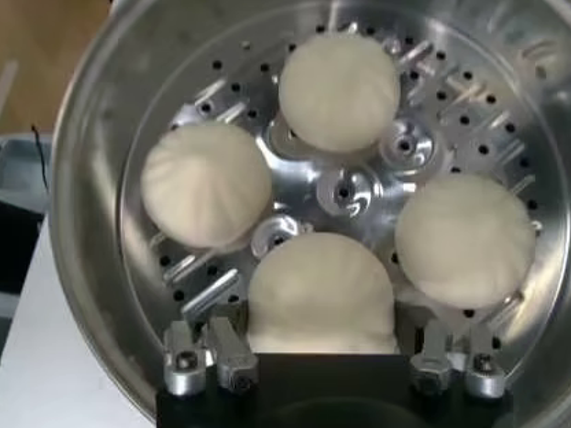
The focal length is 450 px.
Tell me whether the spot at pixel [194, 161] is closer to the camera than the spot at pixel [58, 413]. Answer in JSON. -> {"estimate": true}
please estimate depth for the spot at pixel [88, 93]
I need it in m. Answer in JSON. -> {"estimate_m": 0.241}
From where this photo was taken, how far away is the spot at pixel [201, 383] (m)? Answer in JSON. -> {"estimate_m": 0.145}
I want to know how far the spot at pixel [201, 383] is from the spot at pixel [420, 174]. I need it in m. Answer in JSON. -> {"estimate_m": 0.194}
